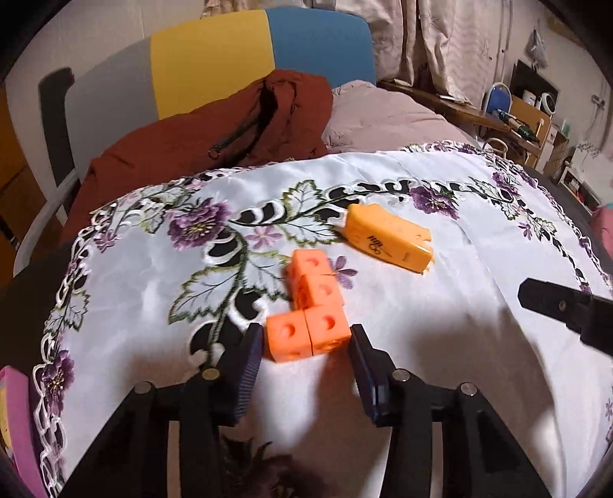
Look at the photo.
By how much does the camera's distance to the point at (420, 83) exceed its distance to the point at (363, 130)?

0.367 m.

Judging from the image, how far is the point at (270, 170) from the point at (245, 173)?

0.030 m.

What distance is the point at (329, 181) from the camera at?

0.235 m.

Please report the distance between the lens and the point at (312, 410).

0.104 m.

Does the point at (245, 173) fall at a range of less than 0.6 m from the camera?

Yes.

Checking: how far is the point at (270, 170) from my camera right now?

0.253 m.

What depth does the camera see the point at (139, 192) at?

0.229 m.

